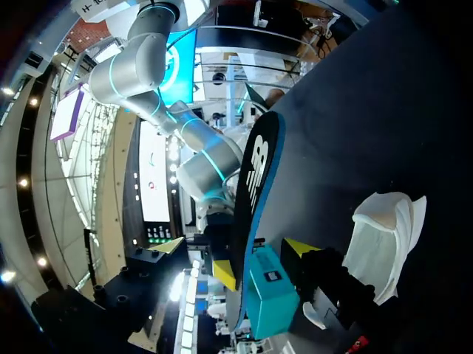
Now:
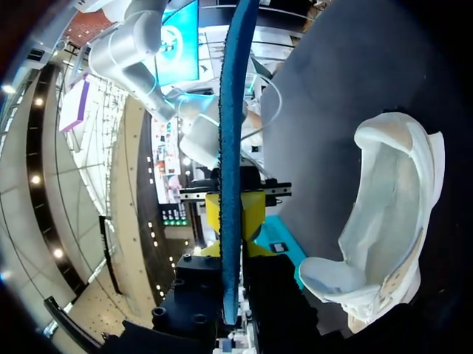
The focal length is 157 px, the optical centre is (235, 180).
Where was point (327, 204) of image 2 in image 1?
[319, 240]
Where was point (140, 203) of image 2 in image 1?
[126, 220]
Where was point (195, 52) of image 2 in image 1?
[190, 74]
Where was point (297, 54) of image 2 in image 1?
[297, 92]
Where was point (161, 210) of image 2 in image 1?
[146, 228]
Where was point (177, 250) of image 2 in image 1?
hidden
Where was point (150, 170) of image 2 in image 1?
[136, 187]
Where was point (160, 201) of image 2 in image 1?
[146, 219]
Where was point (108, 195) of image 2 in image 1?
[93, 208]
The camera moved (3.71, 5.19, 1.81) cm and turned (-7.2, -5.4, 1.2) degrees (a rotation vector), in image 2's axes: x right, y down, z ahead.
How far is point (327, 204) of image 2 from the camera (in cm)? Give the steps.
Match in image 1: (319, 240)
Lens distortion: too large to triangulate
Depth by eye ≈ 31.3 cm
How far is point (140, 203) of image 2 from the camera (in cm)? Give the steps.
Match in image 1: (126, 220)
Lens distortion: too large to triangulate
Depth by eye ≈ 567.0 cm
